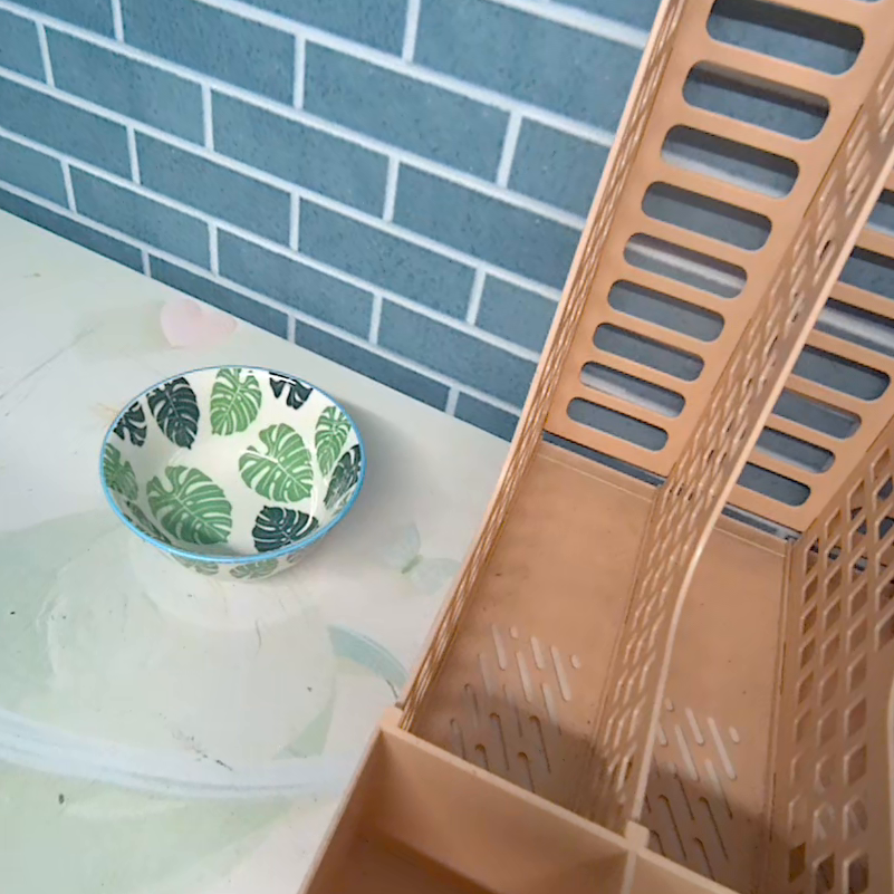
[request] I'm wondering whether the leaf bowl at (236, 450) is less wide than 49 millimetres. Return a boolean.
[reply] False
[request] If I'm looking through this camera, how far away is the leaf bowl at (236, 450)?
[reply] Roughly 419 millimetres.
